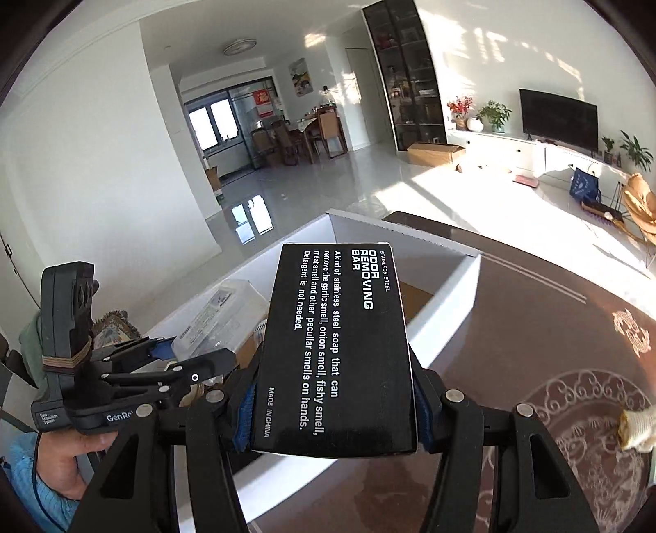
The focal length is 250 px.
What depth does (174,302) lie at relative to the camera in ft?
5.22

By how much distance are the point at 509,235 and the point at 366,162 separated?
2.43 metres

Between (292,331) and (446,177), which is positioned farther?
(446,177)

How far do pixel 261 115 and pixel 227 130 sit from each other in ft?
2.66

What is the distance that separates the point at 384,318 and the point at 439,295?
0.17 m

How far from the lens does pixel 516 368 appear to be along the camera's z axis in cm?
24.2

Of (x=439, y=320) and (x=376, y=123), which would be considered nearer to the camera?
(x=439, y=320)

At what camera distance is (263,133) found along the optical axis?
4.30 metres

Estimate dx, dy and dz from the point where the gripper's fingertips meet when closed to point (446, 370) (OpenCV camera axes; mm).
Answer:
(140, 73, 148)

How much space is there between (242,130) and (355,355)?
5654 millimetres

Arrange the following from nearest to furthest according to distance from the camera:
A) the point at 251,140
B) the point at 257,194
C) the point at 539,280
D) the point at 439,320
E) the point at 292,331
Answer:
the point at 292,331 → the point at 439,320 → the point at 539,280 → the point at 257,194 → the point at 251,140

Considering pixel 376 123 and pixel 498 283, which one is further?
pixel 376 123

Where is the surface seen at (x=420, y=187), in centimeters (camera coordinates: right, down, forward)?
(80.3, -85.8, 209.7)

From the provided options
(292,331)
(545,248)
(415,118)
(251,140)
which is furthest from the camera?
(251,140)

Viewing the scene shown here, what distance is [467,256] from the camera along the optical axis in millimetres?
281

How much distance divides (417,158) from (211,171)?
2867 millimetres

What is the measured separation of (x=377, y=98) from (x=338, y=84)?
0.80 m

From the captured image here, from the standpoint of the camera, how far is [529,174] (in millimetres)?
1800

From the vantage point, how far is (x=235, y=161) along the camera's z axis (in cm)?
458.6

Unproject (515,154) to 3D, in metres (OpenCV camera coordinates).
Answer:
(1.848, -1.285, 1.796)

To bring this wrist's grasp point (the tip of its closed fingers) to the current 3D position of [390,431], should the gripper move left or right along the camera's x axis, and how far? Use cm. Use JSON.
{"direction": "right", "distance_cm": 1.9}

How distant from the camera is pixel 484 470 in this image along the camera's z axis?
0.555ft

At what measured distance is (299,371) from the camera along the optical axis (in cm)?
9.0

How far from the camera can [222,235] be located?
2.35 m

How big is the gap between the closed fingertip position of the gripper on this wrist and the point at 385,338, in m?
0.04

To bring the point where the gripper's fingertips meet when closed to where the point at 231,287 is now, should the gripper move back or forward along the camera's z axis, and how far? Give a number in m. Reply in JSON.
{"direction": "forward", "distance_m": 0.057}

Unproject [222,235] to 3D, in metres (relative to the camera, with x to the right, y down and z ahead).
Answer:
(-1.126, -0.476, 2.369)
